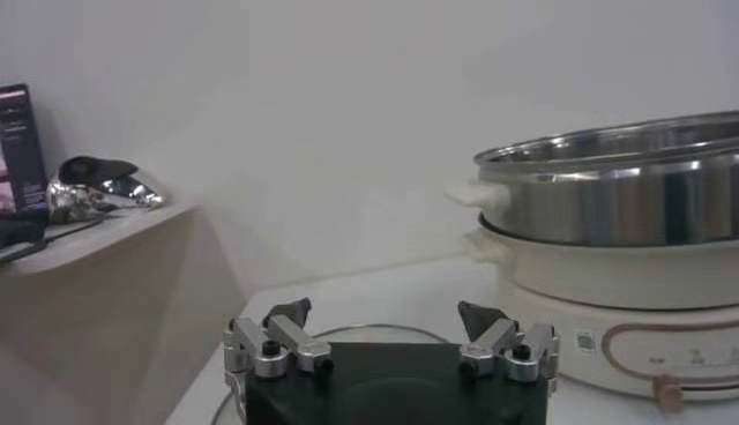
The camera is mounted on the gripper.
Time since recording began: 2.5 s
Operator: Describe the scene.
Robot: A black gripper with two metal-jointed fingers reaches over a white table against a plain pale wall. On the right is a cream electric cooker with a stainless steel steamer pot stacked on top. On the left, a white shelf holds a shiny silver and black object and part of a dark screen or panel.
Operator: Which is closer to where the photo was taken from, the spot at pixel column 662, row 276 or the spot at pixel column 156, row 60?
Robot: the spot at pixel column 662, row 276
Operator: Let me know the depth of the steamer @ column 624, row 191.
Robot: 286 mm
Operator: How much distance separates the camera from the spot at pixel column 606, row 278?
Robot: 314 mm
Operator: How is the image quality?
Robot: The image is a little soft and grainy, with dim, even lighting.
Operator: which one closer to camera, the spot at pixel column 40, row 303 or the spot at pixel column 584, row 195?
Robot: the spot at pixel column 584, row 195
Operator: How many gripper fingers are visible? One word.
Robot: Two
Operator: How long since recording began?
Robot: It has been 2.5 s since recording began.
